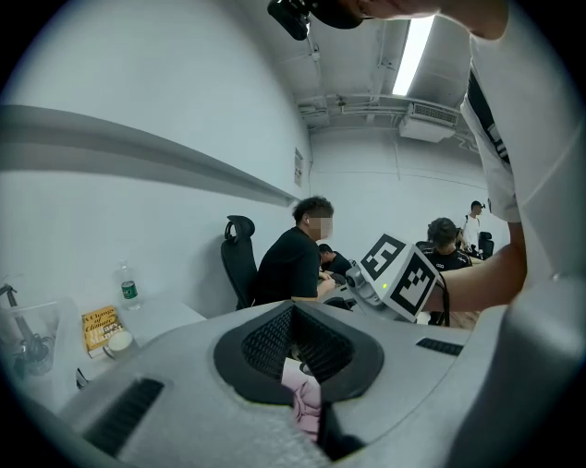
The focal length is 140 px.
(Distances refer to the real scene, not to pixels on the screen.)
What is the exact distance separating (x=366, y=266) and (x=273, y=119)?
162.2cm

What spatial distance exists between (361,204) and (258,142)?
6.805 feet

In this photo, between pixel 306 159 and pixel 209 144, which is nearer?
pixel 209 144

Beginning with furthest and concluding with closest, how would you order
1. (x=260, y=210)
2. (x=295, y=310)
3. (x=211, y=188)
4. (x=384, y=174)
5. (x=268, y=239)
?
(x=384, y=174) → (x=268, y=239) → (x=260, y=210) → (x=211, y=188) → (x=295, y=310)

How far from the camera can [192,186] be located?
2.325 ft

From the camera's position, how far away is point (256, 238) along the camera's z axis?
1407 mm

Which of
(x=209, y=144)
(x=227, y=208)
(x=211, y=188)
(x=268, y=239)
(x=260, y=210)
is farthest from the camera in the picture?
(x=268, y=239)

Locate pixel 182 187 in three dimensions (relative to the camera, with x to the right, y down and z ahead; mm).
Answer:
(-623, -260, 647)

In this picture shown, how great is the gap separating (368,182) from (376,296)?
2730 mm

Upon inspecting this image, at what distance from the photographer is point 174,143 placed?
0.445 m

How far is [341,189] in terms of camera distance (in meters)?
2.465

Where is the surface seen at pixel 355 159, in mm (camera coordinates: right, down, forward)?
(1176, -1411, 2321)

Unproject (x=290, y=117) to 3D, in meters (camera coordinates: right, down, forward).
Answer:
(-0.031, -1.600, 1.587)

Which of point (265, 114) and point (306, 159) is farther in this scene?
point (306, 159)

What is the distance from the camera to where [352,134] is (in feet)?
7.421

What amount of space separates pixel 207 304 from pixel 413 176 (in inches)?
136.68

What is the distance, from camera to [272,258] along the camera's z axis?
0.793 m

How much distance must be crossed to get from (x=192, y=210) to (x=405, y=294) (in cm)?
96.7

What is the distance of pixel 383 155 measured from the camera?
84.81 inches

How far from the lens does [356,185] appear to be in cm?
237.7

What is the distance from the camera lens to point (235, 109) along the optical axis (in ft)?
2.353

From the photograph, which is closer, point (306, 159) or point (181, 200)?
point (181, 200)

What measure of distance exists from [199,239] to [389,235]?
3.147 ft
